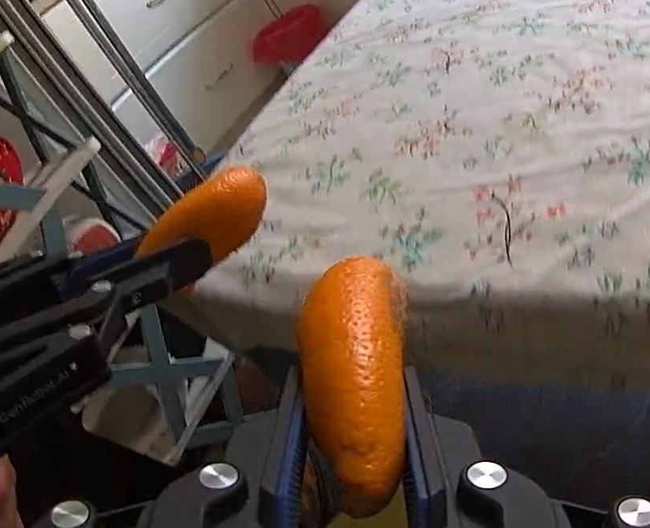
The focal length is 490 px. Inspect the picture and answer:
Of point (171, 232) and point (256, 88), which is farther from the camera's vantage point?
point (256, 88)

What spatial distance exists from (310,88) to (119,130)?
15.95 inches

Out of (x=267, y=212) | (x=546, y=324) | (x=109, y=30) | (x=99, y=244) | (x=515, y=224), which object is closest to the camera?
(x=546, y=324)

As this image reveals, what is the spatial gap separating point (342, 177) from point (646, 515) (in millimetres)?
280

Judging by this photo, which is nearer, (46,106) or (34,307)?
(34,307)

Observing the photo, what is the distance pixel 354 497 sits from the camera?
88 mm

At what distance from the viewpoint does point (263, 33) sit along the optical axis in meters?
1.543

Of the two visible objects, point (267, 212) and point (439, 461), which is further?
point (267, 212)

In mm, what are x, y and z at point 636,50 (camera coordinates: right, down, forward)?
(208, -145, 259)

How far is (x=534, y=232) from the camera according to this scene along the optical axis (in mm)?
206

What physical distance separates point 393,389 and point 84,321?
10.2 cm

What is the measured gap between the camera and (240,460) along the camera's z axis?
0.086 m

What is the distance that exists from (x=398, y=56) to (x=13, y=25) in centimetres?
56.7

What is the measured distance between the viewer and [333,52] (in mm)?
502

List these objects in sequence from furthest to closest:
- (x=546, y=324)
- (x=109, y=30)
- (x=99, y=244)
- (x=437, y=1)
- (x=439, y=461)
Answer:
(x=109, y=30) > (x=99, y=244) > (x=437, y=1) > (x=546, y=324) > (x=439, y=461)

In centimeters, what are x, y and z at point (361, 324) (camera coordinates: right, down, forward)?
(0.9, 1.5, 11.9)

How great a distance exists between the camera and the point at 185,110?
138.6 cm

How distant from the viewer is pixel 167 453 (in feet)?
1.930

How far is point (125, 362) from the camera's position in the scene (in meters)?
0.546

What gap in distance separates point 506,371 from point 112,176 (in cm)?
67.6

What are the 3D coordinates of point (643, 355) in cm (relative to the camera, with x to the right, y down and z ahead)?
(12.0, 3.5, 15.5)

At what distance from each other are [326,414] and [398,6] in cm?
54.0

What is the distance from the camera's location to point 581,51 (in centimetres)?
29.0
